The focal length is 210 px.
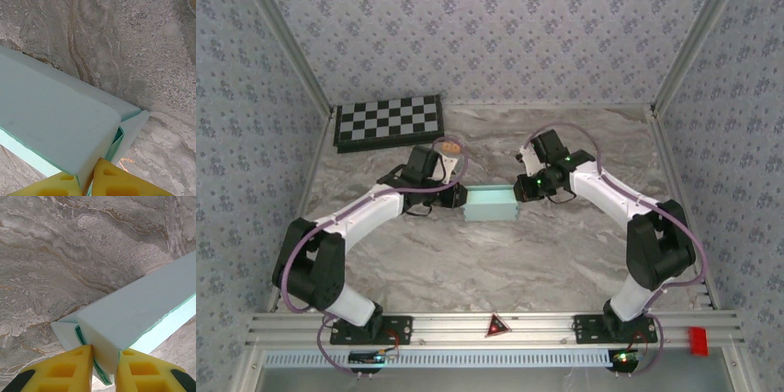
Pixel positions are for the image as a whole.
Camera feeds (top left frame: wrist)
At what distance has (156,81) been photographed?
0.609ft

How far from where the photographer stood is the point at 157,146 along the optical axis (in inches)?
7.42

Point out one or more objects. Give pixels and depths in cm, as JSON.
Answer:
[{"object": "paper box", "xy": [14, 100], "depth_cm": 10.7}]

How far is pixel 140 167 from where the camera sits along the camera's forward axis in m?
0.195

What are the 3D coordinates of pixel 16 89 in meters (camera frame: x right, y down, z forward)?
(-0.045, -0.005, 0.114)

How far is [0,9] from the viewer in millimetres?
242

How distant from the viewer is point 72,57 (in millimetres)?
212

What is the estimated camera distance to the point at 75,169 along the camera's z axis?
0.080m

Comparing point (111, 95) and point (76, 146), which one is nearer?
point (76, 146)

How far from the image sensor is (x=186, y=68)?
6.97 inches

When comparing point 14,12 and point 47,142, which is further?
point 14,12

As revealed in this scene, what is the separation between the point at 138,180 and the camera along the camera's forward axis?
0.075 m

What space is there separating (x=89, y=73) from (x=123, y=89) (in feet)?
0.122

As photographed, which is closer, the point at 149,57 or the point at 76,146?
the point at 76,146

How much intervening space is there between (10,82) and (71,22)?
117 mm

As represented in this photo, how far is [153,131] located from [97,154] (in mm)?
107

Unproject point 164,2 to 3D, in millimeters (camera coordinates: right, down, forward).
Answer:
(57, -81, 180)

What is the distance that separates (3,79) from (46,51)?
0.112 meters
